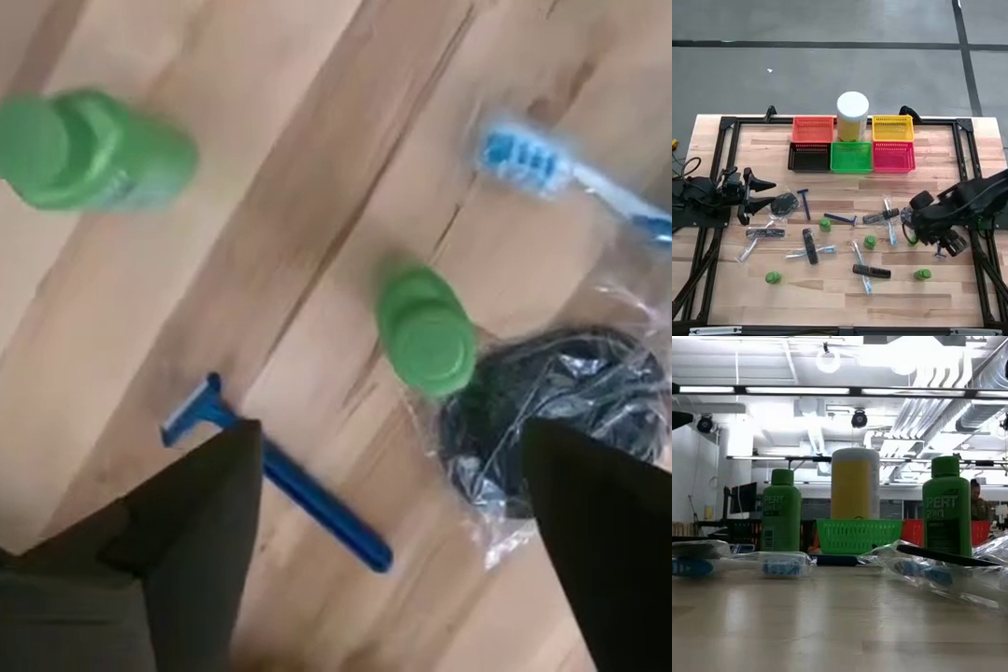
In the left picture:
Measured at the fingertips, my distance to the green bottle at pixel (426,331) is forty-six millimetres.
